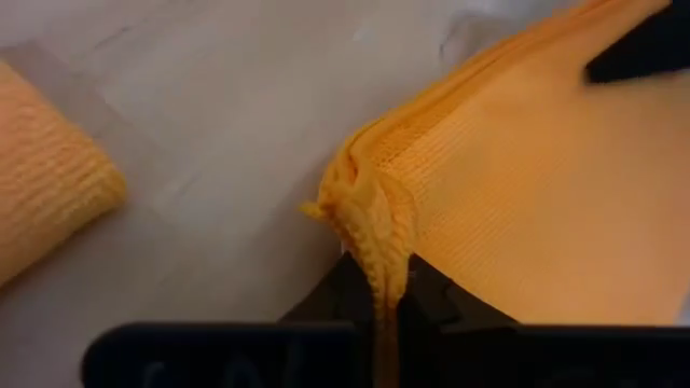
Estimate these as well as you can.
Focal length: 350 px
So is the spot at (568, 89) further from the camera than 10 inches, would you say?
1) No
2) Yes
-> 1
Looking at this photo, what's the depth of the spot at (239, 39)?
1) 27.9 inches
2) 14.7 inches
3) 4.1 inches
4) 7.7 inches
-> 3
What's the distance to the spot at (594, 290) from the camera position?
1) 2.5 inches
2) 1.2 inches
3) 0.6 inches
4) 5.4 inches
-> 4
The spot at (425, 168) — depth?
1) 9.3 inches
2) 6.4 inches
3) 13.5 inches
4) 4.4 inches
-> 4
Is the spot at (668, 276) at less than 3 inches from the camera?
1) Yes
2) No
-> 2
